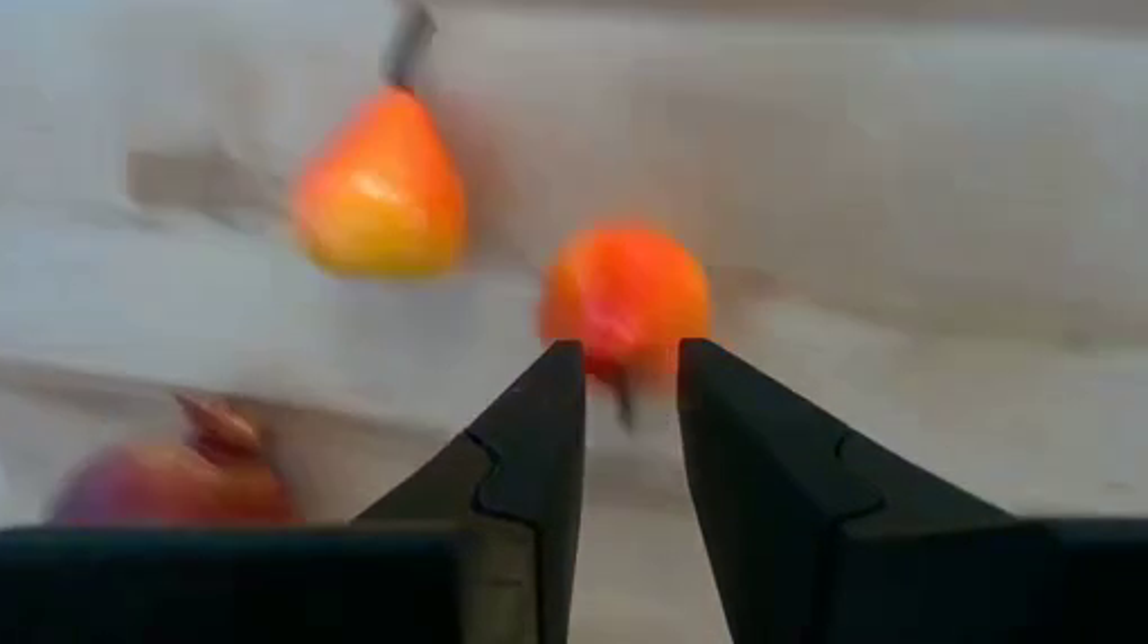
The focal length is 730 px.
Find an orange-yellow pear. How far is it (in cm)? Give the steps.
Pixel: (381, 217)
Endpoints: (298, 238), (451, 161)
Span in pixels = sqrt((451 - 298)^2 + (238 - 161)^2) = 171 px
Actual span ≈ 2.9 cm
Distance = focal length * actual span / span in pixels = 730 * 2.9 / 171 = 12.4 cm
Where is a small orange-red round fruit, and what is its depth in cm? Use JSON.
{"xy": [626, 282], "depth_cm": 12.7}
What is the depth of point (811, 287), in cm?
13.6
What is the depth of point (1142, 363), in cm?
12.8
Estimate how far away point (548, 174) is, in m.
0.139
